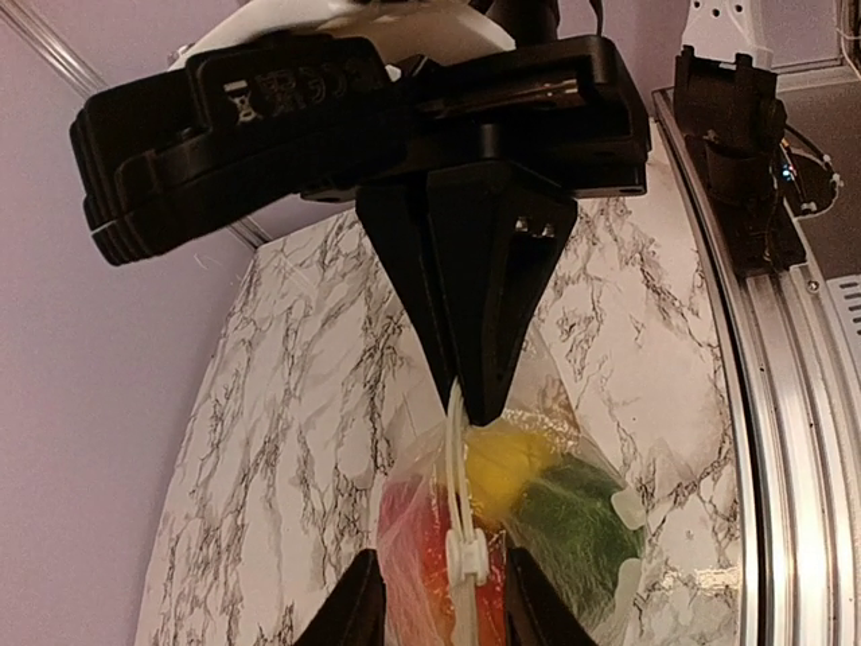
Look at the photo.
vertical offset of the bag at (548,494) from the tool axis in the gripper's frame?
1.3 inches down.
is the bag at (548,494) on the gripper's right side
Yes.
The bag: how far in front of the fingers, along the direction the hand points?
Approximately 2.2 inches.
